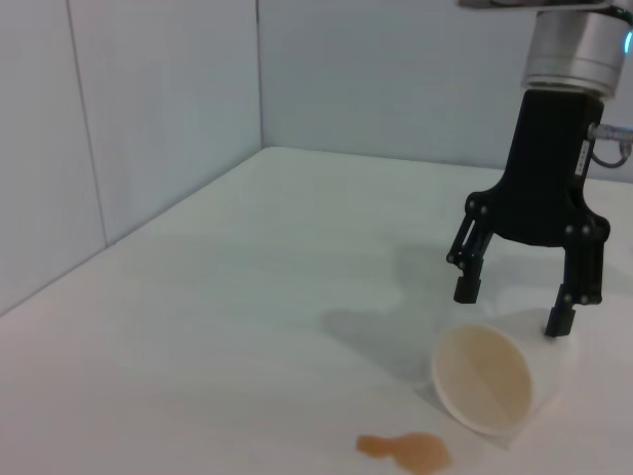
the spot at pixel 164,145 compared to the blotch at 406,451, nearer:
the blotch at 406,451
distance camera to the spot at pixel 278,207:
74.9 cm
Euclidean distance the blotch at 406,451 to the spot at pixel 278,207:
41.2 cm
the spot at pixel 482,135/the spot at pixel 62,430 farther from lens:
the spot at pixel 482,135
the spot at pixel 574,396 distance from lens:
44.0 cm
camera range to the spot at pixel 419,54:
85.5 cm
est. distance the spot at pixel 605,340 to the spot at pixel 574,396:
8.8 cm
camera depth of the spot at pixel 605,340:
50.6 cm
